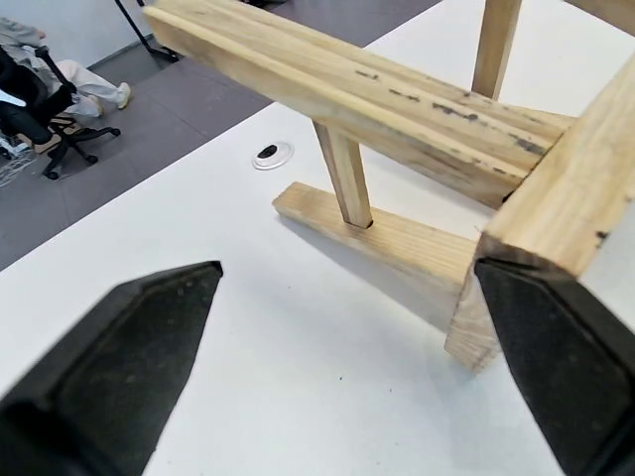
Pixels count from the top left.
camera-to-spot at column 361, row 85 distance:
5 in
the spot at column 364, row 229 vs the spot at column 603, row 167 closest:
The spot at column 603, row 167
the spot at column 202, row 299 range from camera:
3 in
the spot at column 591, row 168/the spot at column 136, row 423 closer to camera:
The spot at column 136, row 423
